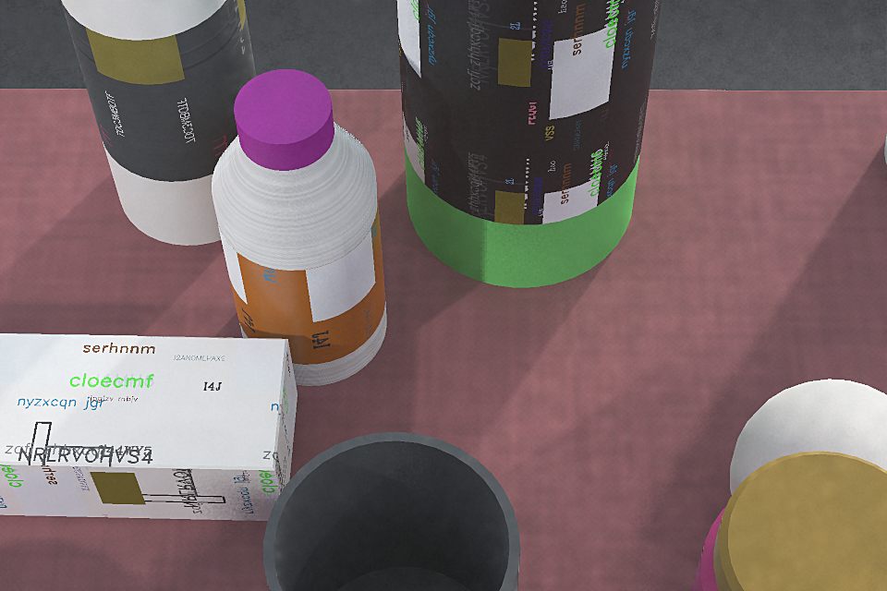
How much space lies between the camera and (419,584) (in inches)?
21.37

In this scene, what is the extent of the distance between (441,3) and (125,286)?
0.186 m

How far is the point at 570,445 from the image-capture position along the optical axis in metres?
0.575

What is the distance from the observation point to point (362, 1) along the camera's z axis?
1657mm

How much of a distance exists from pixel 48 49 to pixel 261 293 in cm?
115.7

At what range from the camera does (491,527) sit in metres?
0.484

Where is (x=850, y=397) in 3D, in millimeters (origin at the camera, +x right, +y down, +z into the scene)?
(128, 32, 513)

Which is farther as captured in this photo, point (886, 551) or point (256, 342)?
point (256, 342)

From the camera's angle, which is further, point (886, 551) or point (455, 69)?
point (455, 69)

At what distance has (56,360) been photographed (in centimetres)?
55.1

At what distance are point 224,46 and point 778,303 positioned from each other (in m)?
0.224

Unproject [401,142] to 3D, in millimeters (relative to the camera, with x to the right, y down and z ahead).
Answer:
(-17, -61, 651)

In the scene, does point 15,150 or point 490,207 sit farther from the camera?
point 15,150

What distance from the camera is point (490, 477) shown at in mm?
466

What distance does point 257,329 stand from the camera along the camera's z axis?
0.569m

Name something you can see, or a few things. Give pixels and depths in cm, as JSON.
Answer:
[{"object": "bottle", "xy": [301, 228], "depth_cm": 51.5}]

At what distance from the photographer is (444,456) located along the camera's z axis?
0.473m

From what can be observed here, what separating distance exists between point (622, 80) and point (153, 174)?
0.174m
